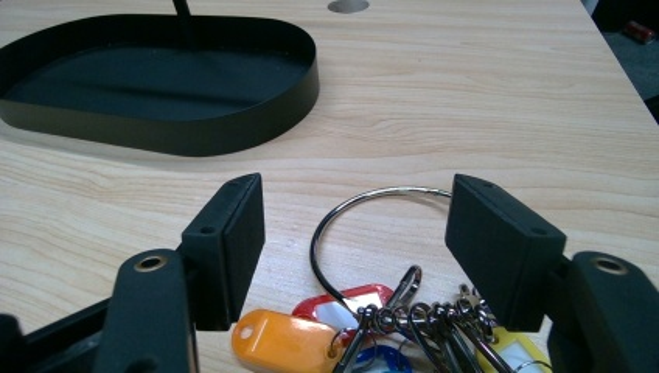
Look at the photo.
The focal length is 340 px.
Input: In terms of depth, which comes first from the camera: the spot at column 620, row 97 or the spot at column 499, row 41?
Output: The spot at column 620, row 97.
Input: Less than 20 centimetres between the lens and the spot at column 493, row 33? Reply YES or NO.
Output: NO.
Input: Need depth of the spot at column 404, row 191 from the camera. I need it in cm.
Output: 19.2 centimetres.
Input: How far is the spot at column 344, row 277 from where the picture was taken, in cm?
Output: 15.8 centimetres.
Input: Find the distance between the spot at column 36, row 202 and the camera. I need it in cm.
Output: 20.7 centimetres.
